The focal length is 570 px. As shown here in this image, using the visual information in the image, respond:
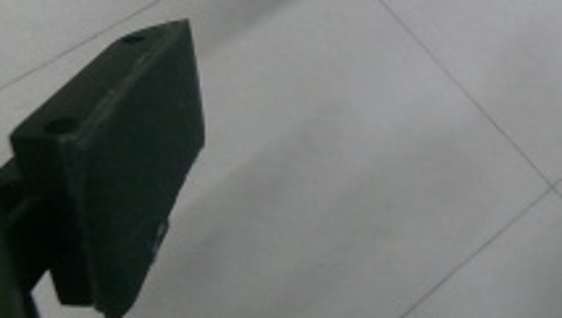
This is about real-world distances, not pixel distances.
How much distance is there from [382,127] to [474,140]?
0.02m

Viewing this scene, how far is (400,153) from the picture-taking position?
0.396 feet

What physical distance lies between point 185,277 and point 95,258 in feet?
0.14

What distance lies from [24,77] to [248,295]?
0.07 metres

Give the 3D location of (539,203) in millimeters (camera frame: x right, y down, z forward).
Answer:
(54, 10, 114)

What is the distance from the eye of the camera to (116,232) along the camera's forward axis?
8.1 cm

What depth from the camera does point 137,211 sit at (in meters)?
0.09

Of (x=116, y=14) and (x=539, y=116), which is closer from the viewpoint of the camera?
(x=539, y=116)

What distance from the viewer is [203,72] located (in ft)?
0.43

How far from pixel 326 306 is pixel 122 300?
0.140 feet

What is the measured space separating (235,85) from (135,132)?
0.05m

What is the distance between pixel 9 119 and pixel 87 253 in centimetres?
7.0

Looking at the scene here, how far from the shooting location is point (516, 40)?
127 millimetres

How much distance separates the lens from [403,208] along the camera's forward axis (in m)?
0.12

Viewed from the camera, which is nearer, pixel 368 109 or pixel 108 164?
pixel 108 164

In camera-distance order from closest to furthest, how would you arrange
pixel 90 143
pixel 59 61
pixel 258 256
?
pixel 90 143 < pixel 258 256 < pixel 59 61

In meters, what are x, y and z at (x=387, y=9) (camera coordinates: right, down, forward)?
(0.026, -0.036, 0.133)

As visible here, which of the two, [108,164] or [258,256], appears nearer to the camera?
[108,164]

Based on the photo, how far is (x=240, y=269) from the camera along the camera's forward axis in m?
0.12

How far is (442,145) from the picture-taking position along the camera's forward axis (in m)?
0.12

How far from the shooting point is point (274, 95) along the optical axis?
129mm

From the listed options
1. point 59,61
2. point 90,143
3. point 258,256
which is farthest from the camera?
point 59,61

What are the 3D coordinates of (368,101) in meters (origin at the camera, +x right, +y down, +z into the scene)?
(0.020, -0.013, 0.126)
